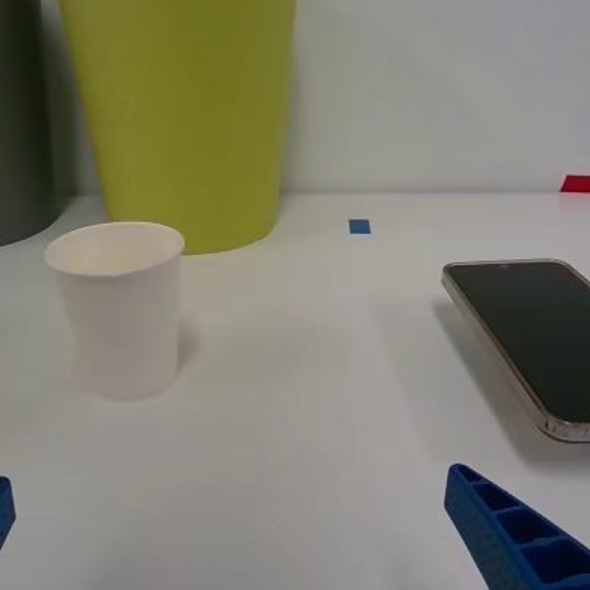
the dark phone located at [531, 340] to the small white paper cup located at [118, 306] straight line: 20.8 cm
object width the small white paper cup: 6.0 cm
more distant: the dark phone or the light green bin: the light green bin
